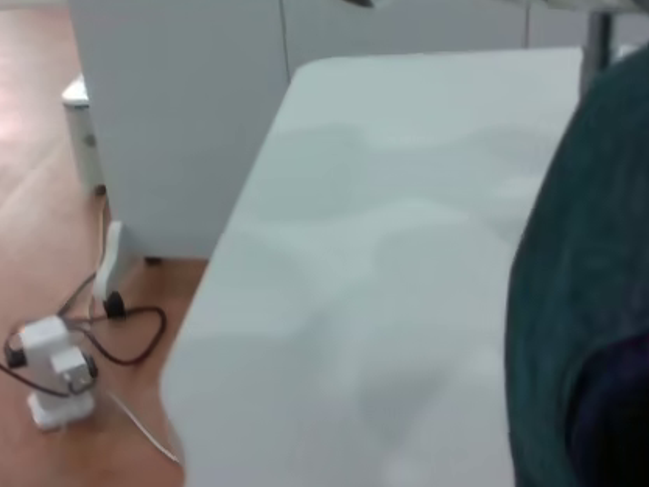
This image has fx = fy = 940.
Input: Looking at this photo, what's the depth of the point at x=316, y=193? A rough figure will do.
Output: Around 49 cm.
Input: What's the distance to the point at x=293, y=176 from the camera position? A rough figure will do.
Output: Around 51 cm.
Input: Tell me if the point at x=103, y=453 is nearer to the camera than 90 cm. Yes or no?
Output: No.
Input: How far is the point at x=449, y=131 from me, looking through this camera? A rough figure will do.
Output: Around 55 cm.
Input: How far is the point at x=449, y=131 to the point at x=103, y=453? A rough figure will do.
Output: Around 107 cm.
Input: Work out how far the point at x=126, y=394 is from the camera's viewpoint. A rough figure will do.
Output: Around 156 cm.
